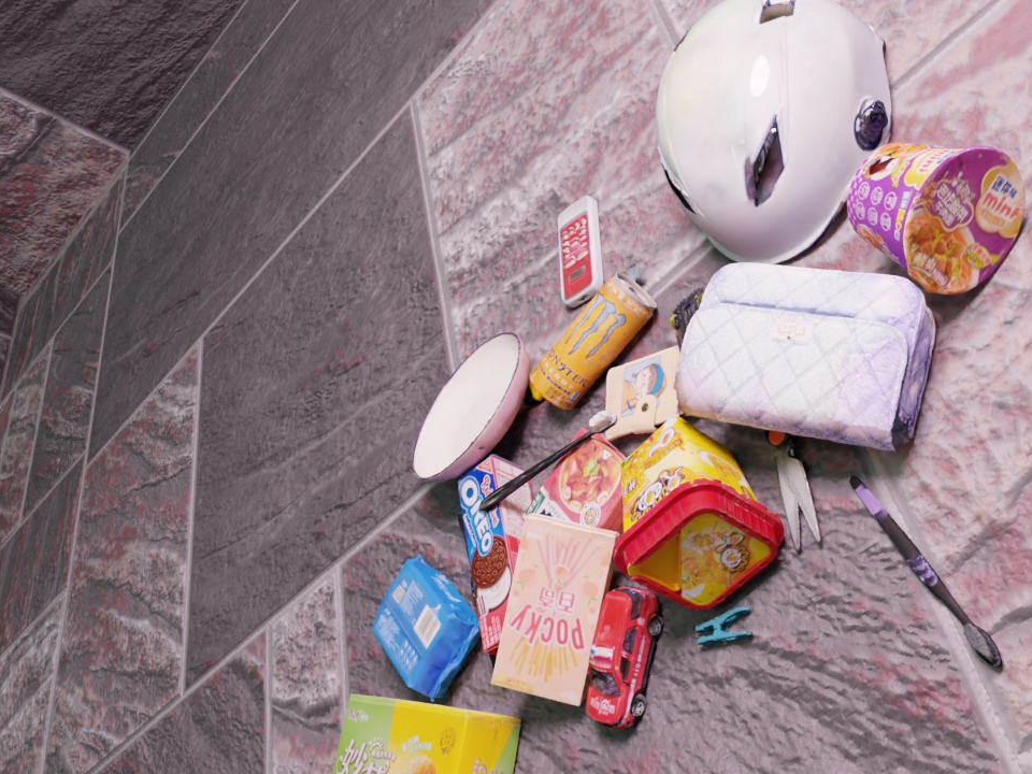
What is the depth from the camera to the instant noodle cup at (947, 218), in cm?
76.6
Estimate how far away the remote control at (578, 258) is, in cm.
112.2
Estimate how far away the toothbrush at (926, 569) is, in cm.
71.4
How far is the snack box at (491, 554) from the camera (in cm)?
99.5
